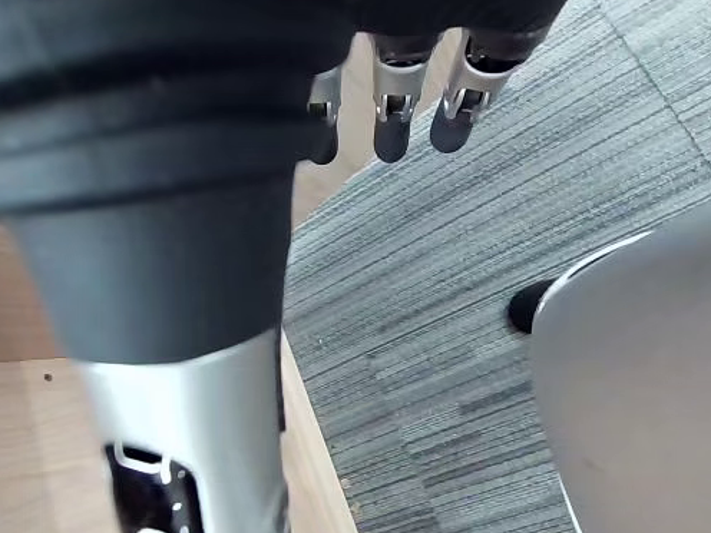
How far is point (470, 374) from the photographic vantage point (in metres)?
0.600

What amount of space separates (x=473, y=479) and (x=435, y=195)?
0.388 meters

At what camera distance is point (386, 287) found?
0.653 m

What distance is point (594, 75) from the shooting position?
1.900 feet

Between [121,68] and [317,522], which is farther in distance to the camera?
[317,522]

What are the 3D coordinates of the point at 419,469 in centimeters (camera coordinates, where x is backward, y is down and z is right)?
(-61.1, 28.0, 8.7)

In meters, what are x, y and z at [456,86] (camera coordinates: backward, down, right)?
(-0.150, -0.062, 0.034)

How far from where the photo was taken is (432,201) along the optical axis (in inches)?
25.20

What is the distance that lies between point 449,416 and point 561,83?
1.541ft

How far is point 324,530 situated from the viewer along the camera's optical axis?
0.591 metres

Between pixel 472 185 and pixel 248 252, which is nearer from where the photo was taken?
pixel 248 252

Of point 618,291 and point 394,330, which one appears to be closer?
point 618,291

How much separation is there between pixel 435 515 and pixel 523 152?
504 mm

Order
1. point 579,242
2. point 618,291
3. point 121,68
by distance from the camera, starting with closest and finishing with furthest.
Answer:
point 121,68
point 618,291
point 579,242

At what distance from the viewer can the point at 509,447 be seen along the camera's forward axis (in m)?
0.575

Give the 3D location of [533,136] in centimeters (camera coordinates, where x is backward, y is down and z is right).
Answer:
(-59.9, -17.5, 23.8)

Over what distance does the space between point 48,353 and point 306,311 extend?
0.405 metres

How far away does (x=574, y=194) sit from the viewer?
577 mm

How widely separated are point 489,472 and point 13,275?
23.86 inches

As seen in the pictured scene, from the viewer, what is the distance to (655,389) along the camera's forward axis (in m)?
0.145

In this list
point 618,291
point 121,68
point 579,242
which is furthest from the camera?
point 579,242

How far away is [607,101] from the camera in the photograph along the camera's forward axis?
57.2 cm
